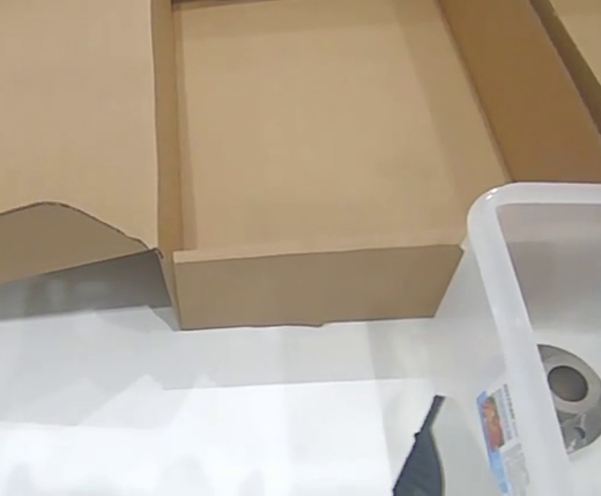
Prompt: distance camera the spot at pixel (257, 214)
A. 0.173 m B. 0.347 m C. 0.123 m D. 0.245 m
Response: B.

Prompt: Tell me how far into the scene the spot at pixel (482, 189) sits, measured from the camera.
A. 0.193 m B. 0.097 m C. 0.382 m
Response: C.

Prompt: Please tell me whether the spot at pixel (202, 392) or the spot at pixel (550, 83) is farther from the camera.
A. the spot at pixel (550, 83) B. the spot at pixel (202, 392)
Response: A.

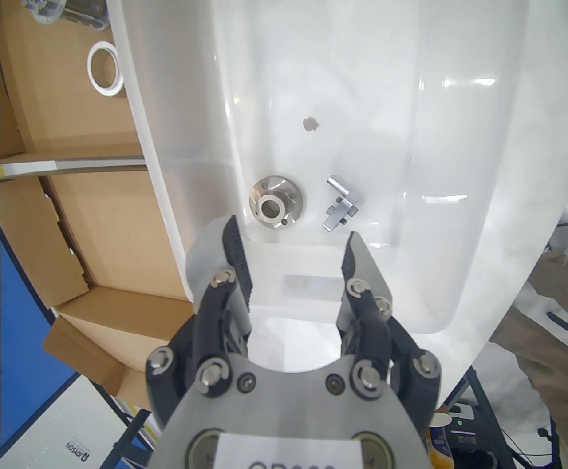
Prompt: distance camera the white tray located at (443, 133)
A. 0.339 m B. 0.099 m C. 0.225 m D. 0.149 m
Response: D.

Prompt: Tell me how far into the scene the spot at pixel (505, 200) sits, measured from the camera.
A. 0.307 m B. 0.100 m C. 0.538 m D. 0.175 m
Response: D.

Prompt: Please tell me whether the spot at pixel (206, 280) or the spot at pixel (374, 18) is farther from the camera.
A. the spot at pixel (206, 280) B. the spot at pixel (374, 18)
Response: B.

